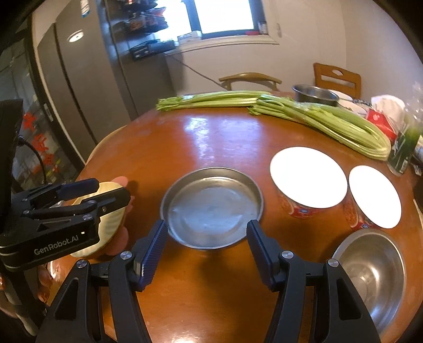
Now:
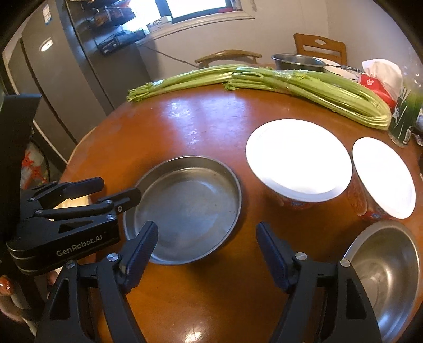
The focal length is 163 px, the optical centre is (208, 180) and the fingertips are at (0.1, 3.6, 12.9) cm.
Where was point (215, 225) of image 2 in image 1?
[239, 223]
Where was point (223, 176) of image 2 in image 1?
[247, 186]
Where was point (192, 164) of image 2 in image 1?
[221, 174]
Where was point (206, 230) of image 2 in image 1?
[231, 226]
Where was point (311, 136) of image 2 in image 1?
[318, 162]
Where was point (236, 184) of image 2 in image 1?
[259, 193]
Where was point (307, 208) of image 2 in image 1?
[311, 216]
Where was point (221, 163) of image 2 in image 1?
[247, 176]
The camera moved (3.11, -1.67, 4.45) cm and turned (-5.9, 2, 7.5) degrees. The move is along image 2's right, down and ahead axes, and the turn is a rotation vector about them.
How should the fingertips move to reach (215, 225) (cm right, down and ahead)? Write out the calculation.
In image 1: (239, 223)
Lens distortion: too large to triangulate
Depth ~ 16.6 cm
Right of the camera ~ 0.7 cm
Down from the camera ~ 4.8 cm
Offset = (right, down, depth) - fingertips = (0.7, 4.8, 16.6) - (0.1, 3.6, 12.9) = (0.6, 1.2, 3.7) cm
Between the fingers? no
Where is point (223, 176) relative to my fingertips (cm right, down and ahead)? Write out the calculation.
In image 1: (247, 186)
Lens distortion: small
Without the rotation = (247, 186) rotated by (5.9, -2, -7.5) degrees = (241, 165)
Parallax in x = 241 - 223 = 18 px
Pixels from centre = 241 - 208 = 33 px
Depth = (focal length * move right - pixels from centre * move ahead) / parallax = (163 * 3.11 - 33 * 4.45) / 18 = (506.93 - 146.85) / 18 = 360.08 / 18 = 20.0 cm
Right of the camera = (x - centre x) * depth / focal length = (223 - 208) * 20.0 / 163 = 1.8 cm
Down from the camera = (y - centre y) * depth / focal length = (176 - 180) * 20.0 / 163 = -0.5 cm
Offset = (right, down, depth) - fingertips = (1.8, -0.5, 20.0) - (0.1, 3.6, 12.9) = (1.7, -4.1, 7.1) cm
Between the fingers? no
